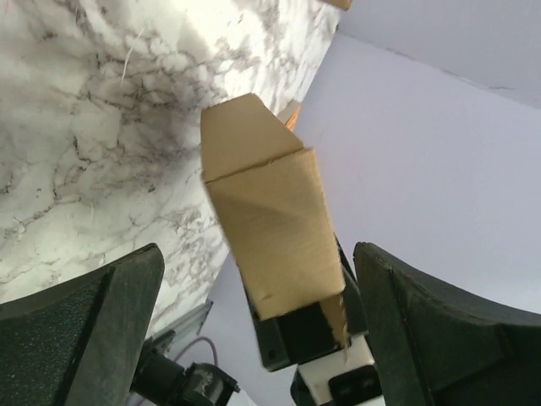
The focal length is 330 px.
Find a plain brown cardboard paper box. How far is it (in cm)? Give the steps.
Location: (262, 179)
Edge pixels: (225, 234), (327, 210)
Size in pixels = √((327 - 225)² + (234 - 210)²) = 105 px
Actual size ≈ 5.1 cm
Depth = focal length × actual size / size in pixels = 330 × 5.1 / 105 = 16.0 cm
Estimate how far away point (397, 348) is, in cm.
9.9
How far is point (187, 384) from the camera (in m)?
0.481
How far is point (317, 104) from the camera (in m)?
0.822
